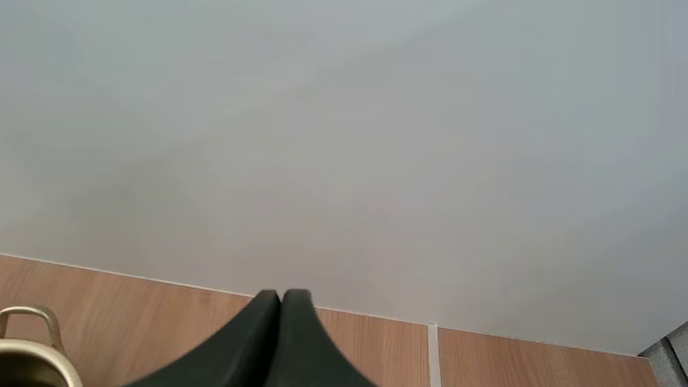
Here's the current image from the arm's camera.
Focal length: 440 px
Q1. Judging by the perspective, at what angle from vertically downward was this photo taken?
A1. Roughly 45 degrees

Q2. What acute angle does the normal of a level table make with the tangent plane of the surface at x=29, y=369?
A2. Roughly 10 degrees

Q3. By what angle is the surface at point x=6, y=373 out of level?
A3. Roughly 82 degrees

